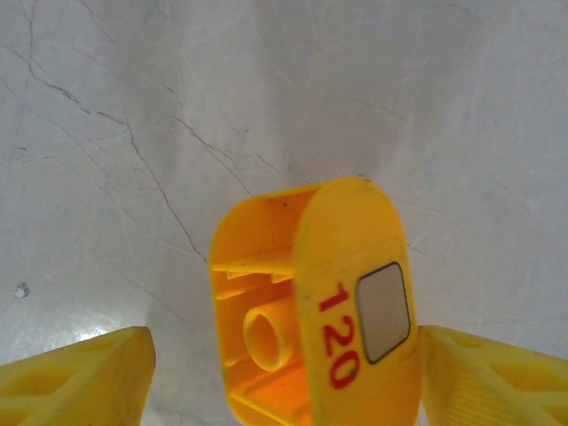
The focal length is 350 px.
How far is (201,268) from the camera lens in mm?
108

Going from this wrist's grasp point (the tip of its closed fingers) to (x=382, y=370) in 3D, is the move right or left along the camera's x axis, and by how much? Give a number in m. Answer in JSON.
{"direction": "right", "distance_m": 0.020}

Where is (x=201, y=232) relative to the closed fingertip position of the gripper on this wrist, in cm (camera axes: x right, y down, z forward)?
(-2.5, -2.9, 1.6)

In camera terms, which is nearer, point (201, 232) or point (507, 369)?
point (507, 369)

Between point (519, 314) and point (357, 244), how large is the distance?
0.081 metres

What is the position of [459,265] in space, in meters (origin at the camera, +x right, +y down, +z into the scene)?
(0.057, 0.016, 0.110)

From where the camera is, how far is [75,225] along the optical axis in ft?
0.352

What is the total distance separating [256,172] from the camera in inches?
4.30

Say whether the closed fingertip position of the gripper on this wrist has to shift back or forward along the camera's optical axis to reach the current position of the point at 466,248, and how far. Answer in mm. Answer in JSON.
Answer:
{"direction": "forward", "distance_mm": 18}

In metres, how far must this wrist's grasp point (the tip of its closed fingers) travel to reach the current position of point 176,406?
0.043

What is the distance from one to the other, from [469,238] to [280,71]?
0.263 feet

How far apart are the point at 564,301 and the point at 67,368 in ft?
0.462

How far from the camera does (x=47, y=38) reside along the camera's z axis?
0.108 meters

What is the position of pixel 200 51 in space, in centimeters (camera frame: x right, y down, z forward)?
(-2.5, -5.2, 10.9)

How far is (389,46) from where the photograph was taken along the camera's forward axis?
0.111 meters

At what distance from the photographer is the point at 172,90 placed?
0.109 metres

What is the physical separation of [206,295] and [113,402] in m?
0.040

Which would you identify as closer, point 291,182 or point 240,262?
point 240,262

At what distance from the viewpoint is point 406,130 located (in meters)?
0.111

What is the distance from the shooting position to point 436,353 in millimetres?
80

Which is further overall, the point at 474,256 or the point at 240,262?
the point at 474,256

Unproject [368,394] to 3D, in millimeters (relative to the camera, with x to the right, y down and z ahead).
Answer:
(17, 34, 64)

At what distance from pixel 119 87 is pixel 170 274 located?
6.1cm

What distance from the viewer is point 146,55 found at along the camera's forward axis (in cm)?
10.9

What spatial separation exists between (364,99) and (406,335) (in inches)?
2.84
